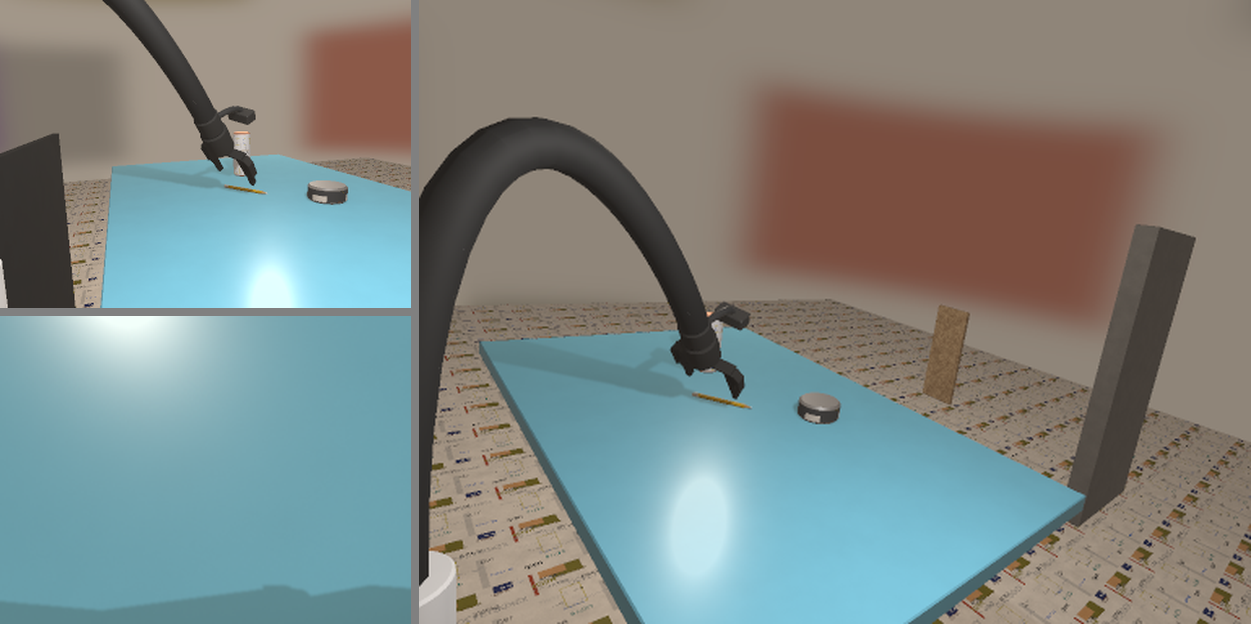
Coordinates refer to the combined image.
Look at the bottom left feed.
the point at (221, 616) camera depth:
19 cm.
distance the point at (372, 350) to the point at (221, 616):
8 cm.
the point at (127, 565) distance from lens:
20 cm.
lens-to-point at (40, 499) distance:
22 cm.
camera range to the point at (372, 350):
21 cm.
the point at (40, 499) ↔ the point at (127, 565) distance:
3 cm.
